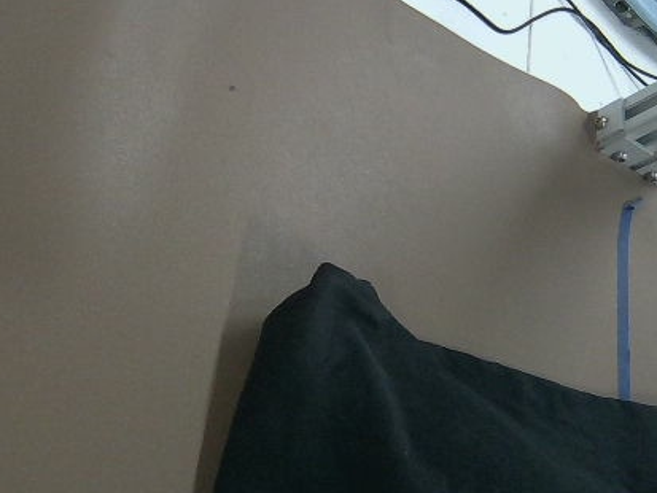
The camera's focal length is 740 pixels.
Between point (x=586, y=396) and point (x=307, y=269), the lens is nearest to point (x=307, y=269).
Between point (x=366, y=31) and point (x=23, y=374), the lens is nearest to point (x=23, y=374).
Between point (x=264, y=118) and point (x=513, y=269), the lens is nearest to point (x=264, y=118).
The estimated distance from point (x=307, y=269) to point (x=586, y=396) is 18.0 cm.
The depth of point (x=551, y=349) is 42.3 cm.
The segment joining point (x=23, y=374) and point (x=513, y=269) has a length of 26.9 cm.
